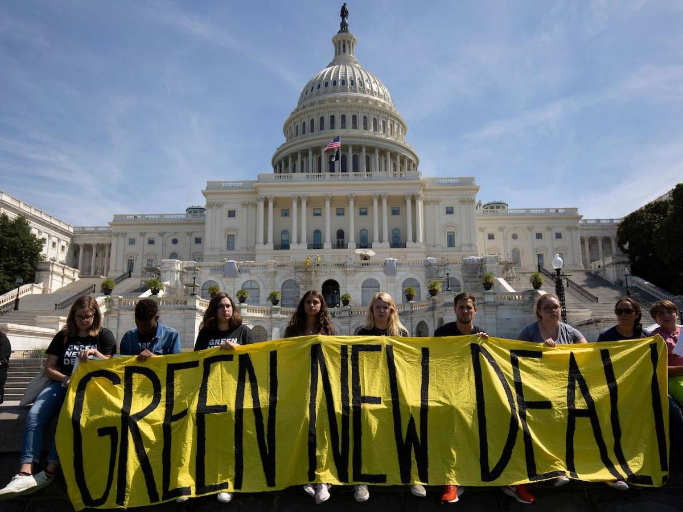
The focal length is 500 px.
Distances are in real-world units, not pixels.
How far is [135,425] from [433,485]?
3.82m

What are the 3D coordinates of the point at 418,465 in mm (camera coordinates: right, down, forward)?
(957, 2590, 6189)

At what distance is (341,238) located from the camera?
72632 millimetres

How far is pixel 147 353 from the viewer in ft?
22.1

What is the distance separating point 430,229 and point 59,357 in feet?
226

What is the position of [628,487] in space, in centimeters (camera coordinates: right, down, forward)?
(358, 289, 619)

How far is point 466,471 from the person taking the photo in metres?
6.15

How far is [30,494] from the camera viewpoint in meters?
6.30

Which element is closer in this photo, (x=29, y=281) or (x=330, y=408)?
(x=330, y=408)

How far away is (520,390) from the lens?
21.7 feet

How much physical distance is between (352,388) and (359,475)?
105cm

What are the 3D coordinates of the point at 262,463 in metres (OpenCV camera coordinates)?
(-0.98, 2.57, 6.22)

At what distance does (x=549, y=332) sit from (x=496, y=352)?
106cm

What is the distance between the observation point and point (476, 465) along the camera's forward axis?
6186 mm

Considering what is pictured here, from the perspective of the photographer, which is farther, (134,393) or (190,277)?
(190,277)

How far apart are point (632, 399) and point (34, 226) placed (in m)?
89.8

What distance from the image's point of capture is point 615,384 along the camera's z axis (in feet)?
21.9

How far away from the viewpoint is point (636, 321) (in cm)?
724

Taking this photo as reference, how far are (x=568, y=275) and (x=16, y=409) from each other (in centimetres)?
5316

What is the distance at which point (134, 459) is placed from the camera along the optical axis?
20.5 ft

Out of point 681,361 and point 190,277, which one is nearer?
point 681,361
